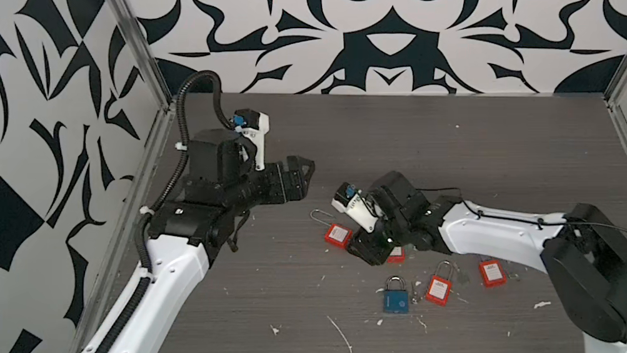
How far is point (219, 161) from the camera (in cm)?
59.8
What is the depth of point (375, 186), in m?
0.75
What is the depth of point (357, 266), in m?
0.95
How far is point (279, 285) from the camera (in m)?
0.92
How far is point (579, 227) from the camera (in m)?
0.56
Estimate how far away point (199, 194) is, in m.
0.60
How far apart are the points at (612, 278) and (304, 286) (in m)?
0.57
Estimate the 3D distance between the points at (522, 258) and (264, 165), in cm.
38.3
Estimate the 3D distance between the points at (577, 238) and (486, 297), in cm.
38.9
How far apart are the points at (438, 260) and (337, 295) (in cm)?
21.0
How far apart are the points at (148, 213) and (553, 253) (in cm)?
47.4
